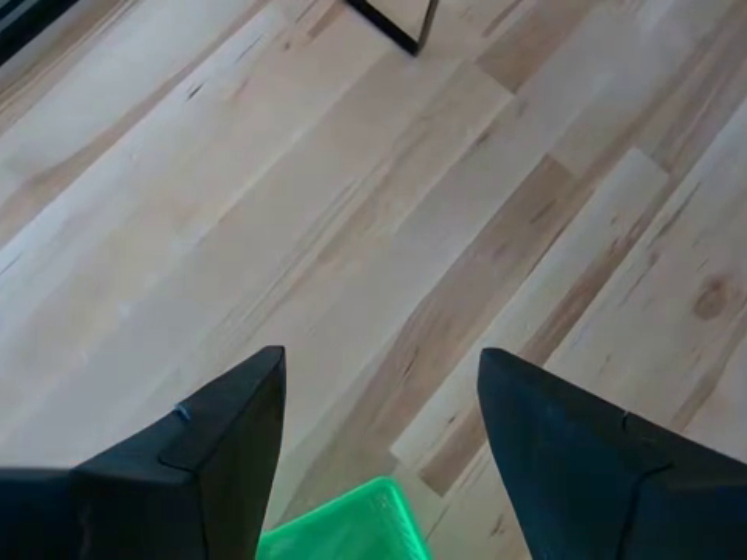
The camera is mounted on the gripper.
(1) how far from the green basket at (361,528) are the gripper tips right now
Solution: 23.3 cm in a straight line.
